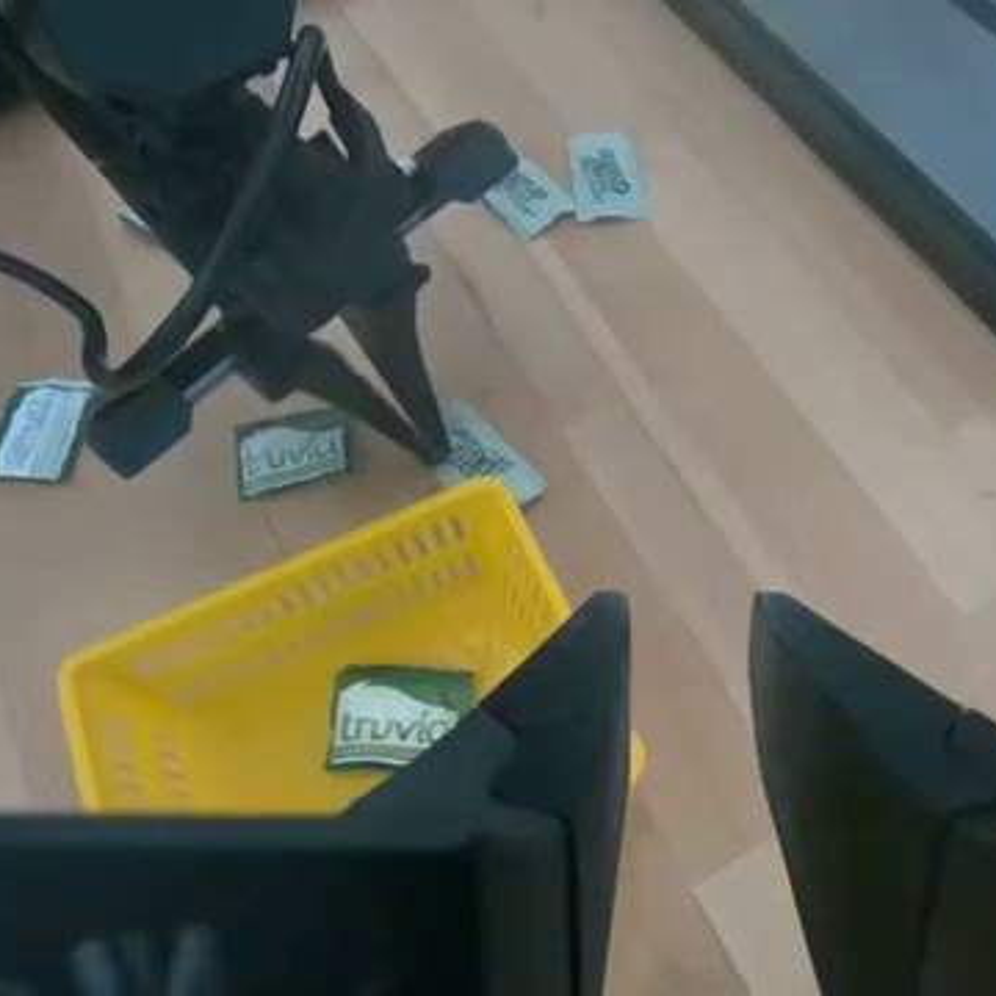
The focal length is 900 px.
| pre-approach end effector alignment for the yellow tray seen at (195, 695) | Left: 14.9 cm, down: 11.9 cm |
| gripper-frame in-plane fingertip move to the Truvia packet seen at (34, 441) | Left: 25.0 cm, down: 5.7 cm |
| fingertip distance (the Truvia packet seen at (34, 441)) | 37.2 cm |
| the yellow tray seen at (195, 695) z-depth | 31.0 cm |
